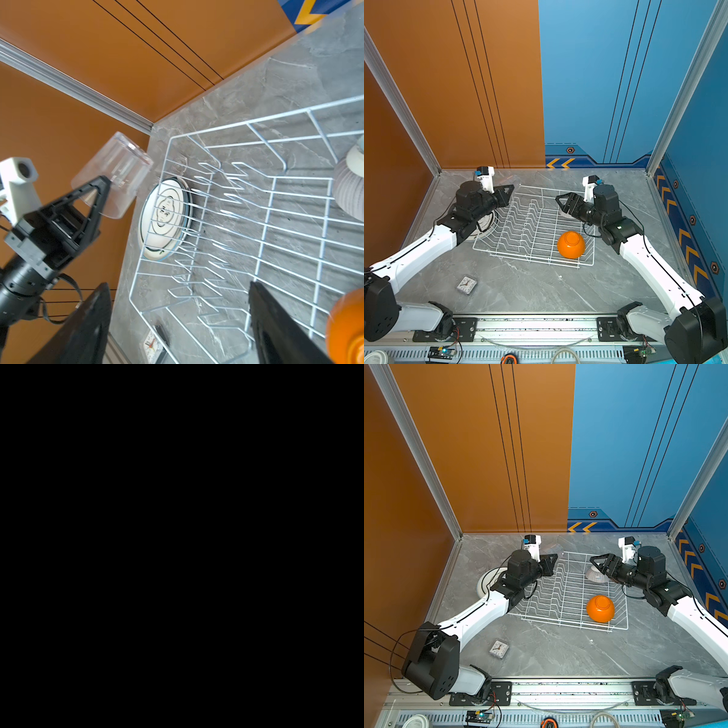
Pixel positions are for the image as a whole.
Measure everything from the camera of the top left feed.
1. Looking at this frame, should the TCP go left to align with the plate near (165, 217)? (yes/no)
Yes
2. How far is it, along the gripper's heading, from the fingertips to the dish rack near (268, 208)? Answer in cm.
Roughly 21.7 cm
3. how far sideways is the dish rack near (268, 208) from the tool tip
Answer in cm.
15.2 cm to the right
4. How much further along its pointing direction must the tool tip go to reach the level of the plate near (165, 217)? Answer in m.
Roughly 0.367 m
